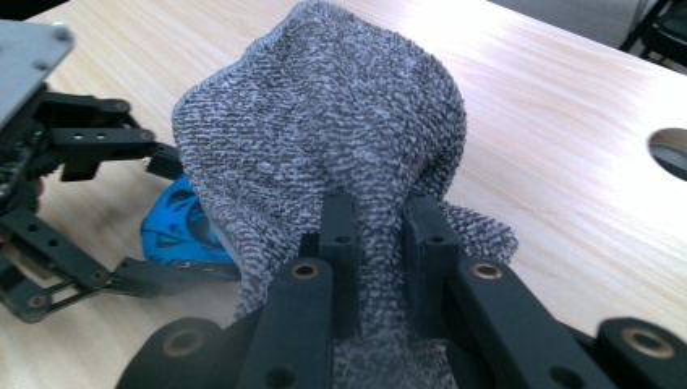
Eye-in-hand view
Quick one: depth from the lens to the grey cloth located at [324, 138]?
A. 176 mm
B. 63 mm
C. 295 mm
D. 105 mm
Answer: D
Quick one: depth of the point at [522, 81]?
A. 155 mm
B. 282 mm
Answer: B
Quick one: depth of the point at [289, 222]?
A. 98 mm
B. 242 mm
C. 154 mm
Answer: A
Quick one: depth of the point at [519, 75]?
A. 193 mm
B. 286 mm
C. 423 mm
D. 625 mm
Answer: B
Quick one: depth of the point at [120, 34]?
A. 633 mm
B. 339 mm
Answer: B
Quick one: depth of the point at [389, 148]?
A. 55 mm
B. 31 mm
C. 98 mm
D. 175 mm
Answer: C
